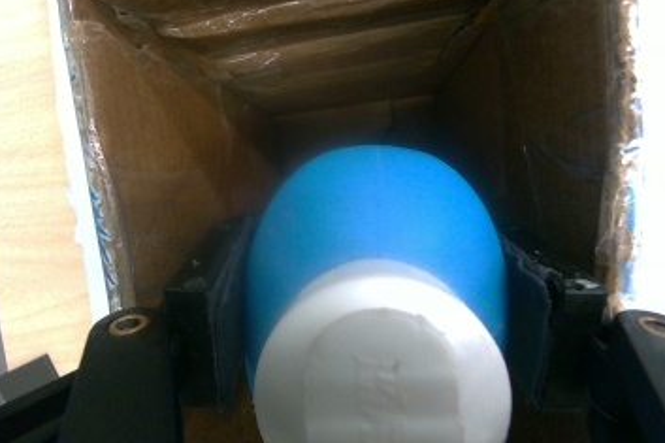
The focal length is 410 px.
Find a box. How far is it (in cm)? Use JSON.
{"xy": [234, 80], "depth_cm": 15.2}
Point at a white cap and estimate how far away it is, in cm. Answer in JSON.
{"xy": [383, 372], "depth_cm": 5.4}
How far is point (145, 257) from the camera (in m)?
0.09
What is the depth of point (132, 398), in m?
0.05
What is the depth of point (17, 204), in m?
0.28
